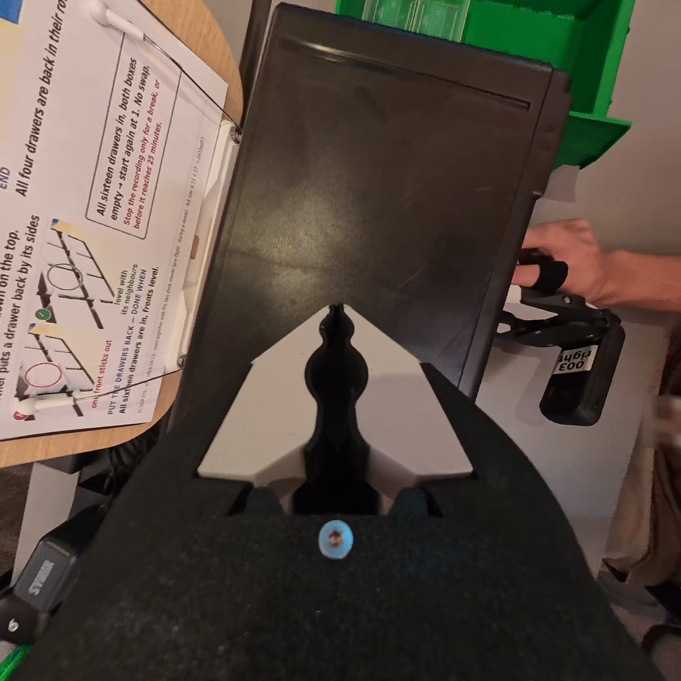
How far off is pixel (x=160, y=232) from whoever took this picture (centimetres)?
21.5cm

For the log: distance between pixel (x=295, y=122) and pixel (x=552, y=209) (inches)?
14.1in

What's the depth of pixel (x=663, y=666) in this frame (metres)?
0.323m

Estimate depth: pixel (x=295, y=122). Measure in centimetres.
15.1cm

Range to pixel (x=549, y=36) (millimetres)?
348mm

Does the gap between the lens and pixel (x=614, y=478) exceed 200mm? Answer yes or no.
yes

